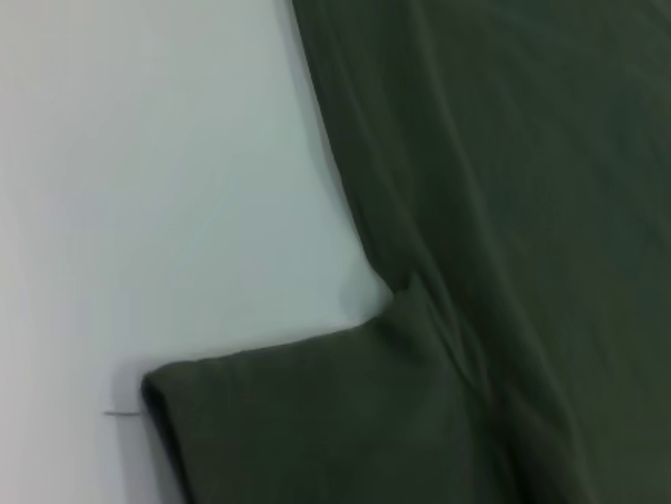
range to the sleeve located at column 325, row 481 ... 225 millimeters
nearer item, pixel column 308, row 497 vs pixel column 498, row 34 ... pixel column 308, row 497
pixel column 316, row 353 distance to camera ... 246 millimeters
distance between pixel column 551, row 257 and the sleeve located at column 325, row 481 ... 149 millimeters
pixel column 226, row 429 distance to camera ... 215 millimeters
